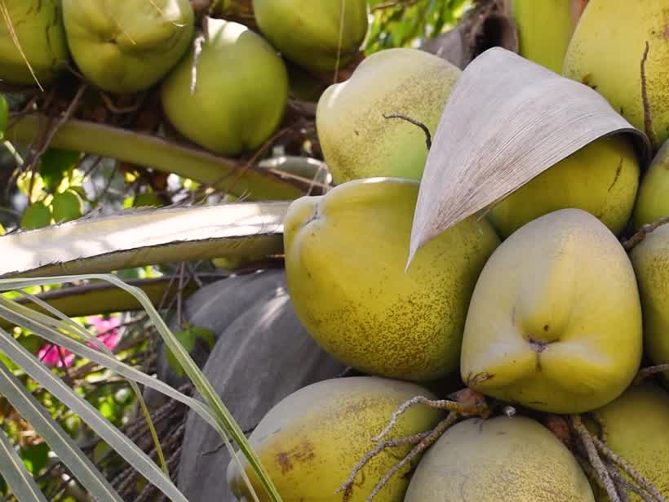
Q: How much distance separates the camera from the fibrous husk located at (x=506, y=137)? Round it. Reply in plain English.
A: From where the picture was taken, the fibrous husk located at (x=506, y=137) is about 1.6 meters away.
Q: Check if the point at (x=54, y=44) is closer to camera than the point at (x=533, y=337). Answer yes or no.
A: No.
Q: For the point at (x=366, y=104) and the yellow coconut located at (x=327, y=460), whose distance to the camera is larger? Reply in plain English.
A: Of the point at (x=366, y=104) and the yellow coconut located at (x=327, y=460), the camera is farther from the point at (x=366, y=104).
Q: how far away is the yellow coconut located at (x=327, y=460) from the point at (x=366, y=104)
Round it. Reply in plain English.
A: The straight-line distance between the point at (x=366, y=104) and the yellow coconut located at (x=327, y=460) is 0.5 meters.
